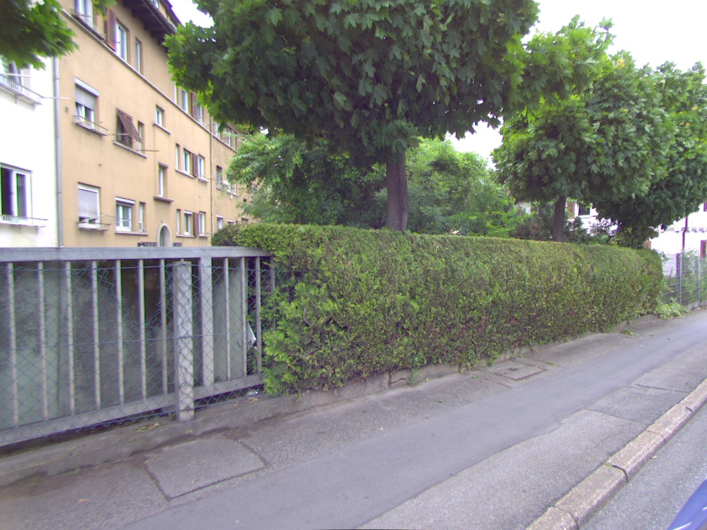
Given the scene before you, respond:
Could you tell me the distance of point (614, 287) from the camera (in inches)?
317

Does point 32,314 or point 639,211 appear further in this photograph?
point 639,211

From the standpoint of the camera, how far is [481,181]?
1271 cm

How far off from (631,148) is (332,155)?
4.82 m

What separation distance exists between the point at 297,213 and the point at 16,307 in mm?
10528

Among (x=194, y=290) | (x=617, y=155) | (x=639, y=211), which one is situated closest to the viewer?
(x=194, y=290)

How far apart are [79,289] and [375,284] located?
7.67 ft

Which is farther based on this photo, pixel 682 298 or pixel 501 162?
pixel 682 298

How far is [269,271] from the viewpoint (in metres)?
3.71

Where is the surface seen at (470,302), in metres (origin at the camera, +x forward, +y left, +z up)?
(5.16, -1.39, -0.43)

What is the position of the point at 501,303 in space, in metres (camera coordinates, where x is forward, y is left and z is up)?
(5.56, -1.91, -0.48)

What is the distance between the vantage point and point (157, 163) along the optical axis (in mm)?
18377

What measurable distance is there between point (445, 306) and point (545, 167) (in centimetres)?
367

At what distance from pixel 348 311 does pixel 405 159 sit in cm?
184

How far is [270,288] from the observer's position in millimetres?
3754

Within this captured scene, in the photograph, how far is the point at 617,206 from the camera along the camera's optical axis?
10.4m

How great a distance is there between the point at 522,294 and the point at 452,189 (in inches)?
326

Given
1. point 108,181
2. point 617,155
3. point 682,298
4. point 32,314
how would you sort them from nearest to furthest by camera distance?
point 32,314
point 617,155
point 682,298
point 108,181

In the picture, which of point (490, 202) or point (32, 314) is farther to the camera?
point (490, 202)

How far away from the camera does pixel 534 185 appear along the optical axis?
761 cm

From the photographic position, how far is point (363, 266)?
404 cm

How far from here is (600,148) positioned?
6.65 metres

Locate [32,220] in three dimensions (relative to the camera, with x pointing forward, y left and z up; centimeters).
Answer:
(1108, 788, 105)
